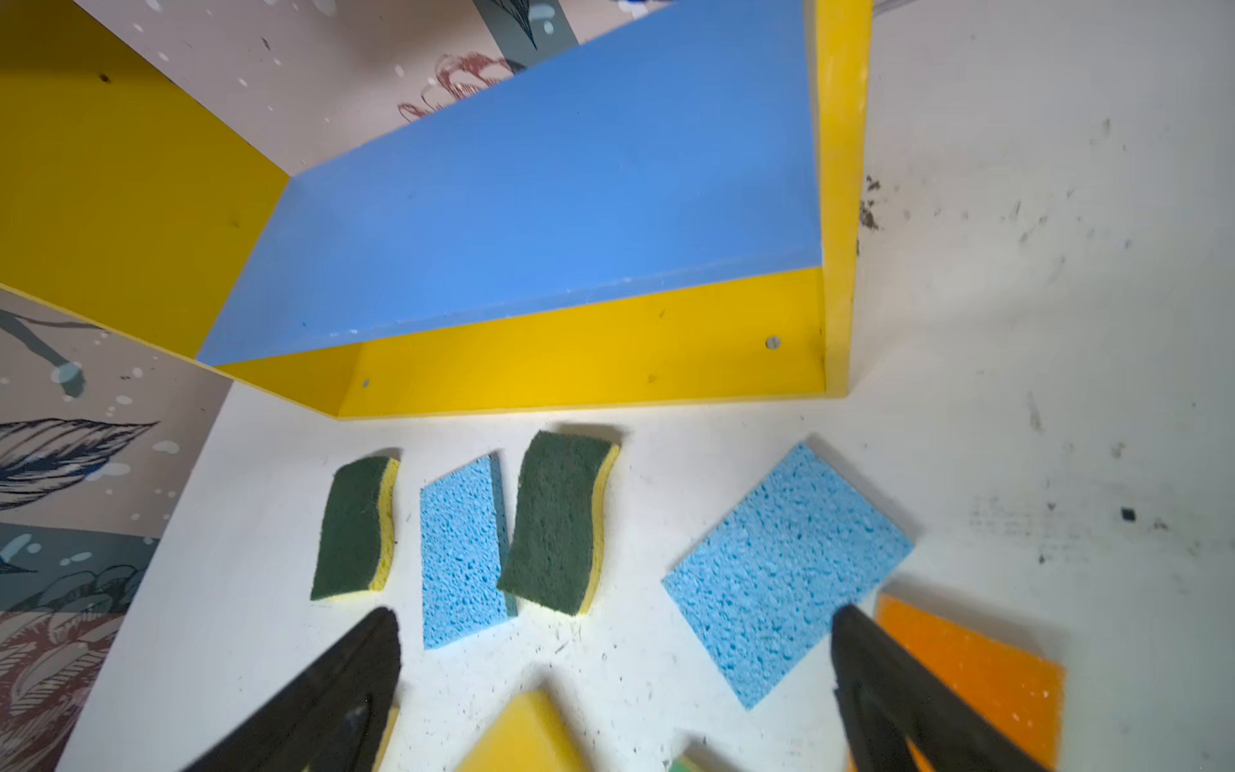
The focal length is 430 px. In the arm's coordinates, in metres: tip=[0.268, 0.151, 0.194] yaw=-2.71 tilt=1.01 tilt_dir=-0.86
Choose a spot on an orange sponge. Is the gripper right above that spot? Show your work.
Orange sponge: at (982, 669)
Going straight down, the gripper lands at: (749, 630)
Offset right in the image ~ 0.101 m
Offset up in the image ~ -0.013 m
Image right, in the arm's axes = (cos(yaw), sin(yaw)) = (cos(-2.71), sin(-2.71)) = (-0.908, -0.418)
Image up, in the arm's axes = (-sin(yaw), cos(yaw)) = (0.418, -0.908)
Move = offset right * image right + offset up * image up = 0.101 * (-0.908, -0.418) + (-0.013) * (0.418, -0.908) = (-0.097, -0.030) m
Goal = tip + move = (0.268, 0.151) + (-0.097, -0.030) = (0.171, 0.121) m
Length of the move = sqrt((-0.097)**2 + (-0.030)**2) = 0.102 m
Lined up (within 0.02 m)? 0.102 >= 0.02, so no
